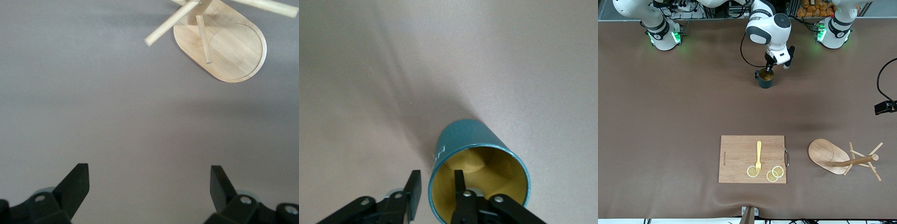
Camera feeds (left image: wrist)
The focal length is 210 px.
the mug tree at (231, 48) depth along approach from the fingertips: 0.305 metres
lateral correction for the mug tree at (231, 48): Right
